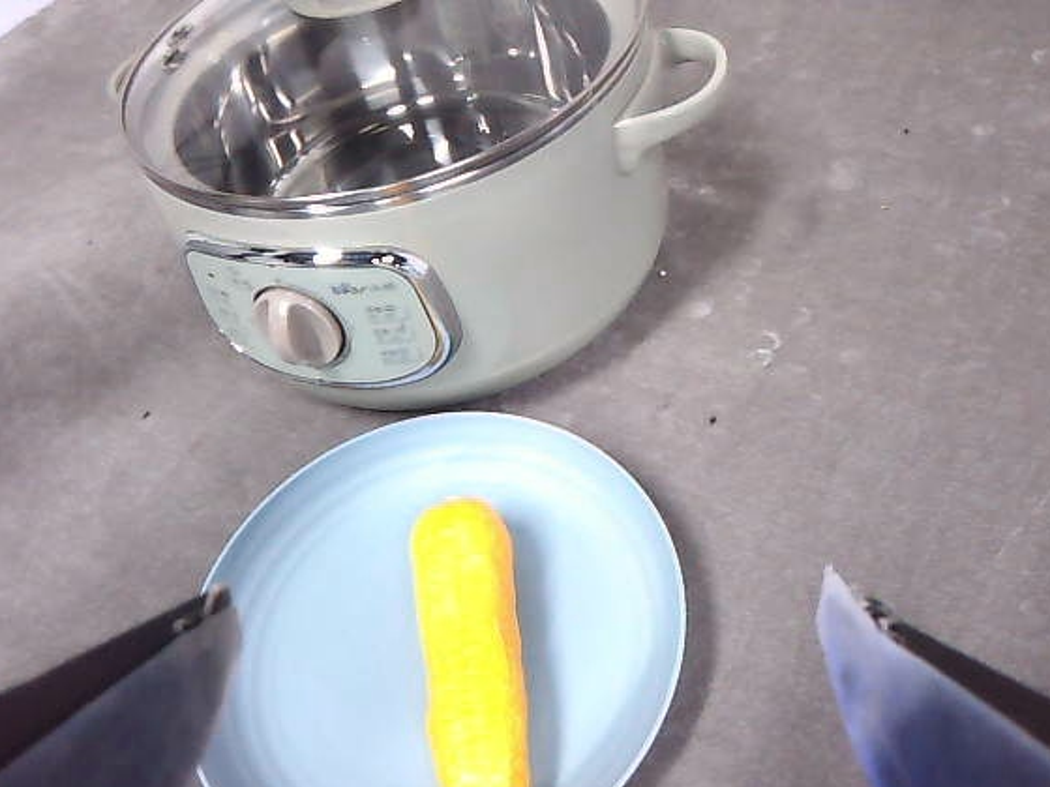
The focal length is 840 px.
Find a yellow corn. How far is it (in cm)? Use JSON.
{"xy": [460, 548], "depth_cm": 32.8}
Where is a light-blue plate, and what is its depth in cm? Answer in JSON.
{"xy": [315, 767], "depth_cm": 32.5}
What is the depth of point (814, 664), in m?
0.321
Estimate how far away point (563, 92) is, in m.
0.457
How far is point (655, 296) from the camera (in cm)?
44.9
